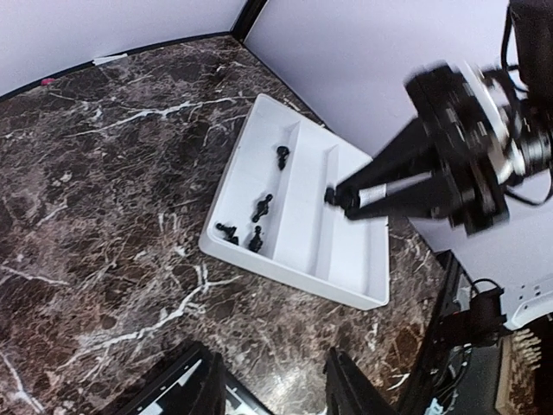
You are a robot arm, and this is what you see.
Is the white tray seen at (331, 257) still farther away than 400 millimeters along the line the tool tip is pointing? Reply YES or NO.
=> NO
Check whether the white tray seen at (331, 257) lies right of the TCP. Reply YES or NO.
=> YES
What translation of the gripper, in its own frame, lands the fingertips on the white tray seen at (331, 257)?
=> 78 millimeters to the right, 126 millimeters down and 261 millimeters forward
